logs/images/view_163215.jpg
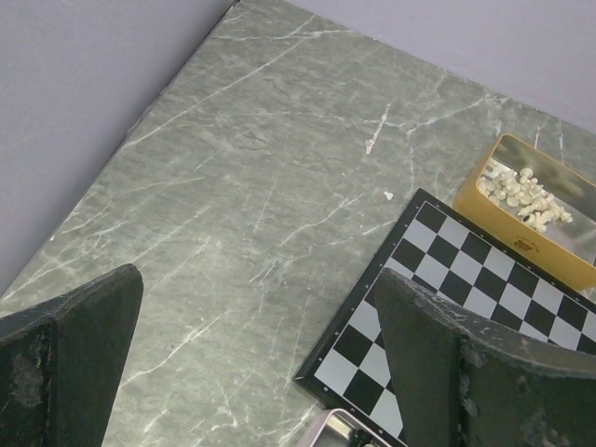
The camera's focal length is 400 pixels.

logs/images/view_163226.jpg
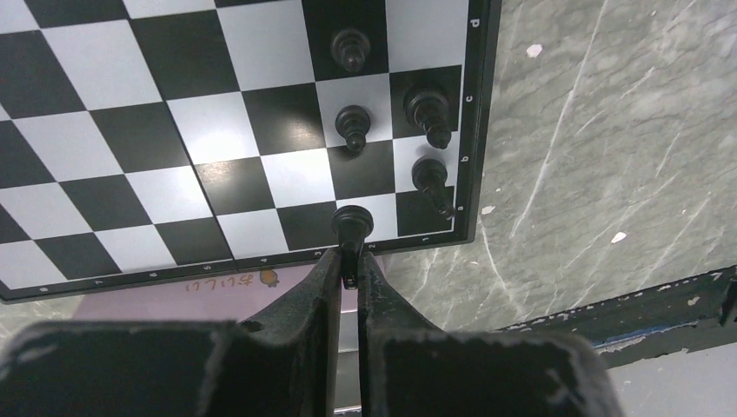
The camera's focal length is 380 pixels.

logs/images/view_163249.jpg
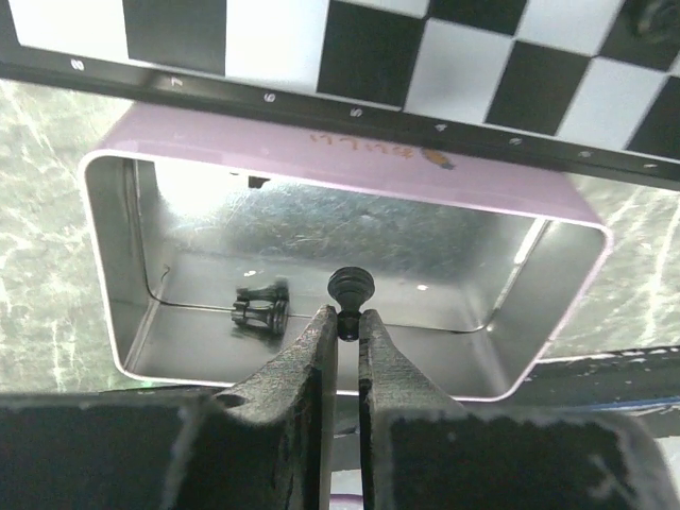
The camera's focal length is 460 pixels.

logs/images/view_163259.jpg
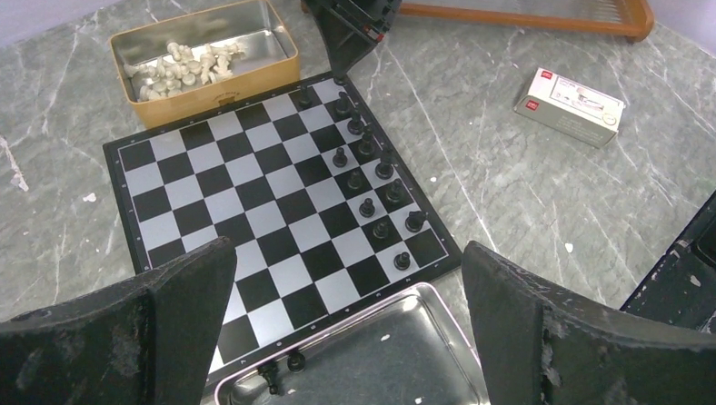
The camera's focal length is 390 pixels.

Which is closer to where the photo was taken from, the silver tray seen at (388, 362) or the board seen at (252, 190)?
The silver tray.

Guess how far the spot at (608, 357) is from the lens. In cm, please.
Roughly 6 cm.

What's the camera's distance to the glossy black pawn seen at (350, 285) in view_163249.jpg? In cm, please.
Roughly 15 cm.

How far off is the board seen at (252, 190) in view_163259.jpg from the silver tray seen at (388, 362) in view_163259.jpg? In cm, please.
Roughly 21 cm.

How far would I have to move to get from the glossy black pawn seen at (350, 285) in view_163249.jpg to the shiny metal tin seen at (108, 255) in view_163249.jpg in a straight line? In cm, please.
Roughly 9 cm.

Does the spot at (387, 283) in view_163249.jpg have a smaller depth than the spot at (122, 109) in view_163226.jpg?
No.

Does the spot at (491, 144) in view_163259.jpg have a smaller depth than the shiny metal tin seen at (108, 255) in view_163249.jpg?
No.

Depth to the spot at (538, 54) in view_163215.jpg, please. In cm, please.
Roughly 59 cm.

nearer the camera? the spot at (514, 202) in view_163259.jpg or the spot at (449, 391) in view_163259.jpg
The spot at (449, 391) in view_163259.jpg.

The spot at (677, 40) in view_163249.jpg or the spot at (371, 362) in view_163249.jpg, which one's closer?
The spot at (371, 362) in view_163249.jpg.

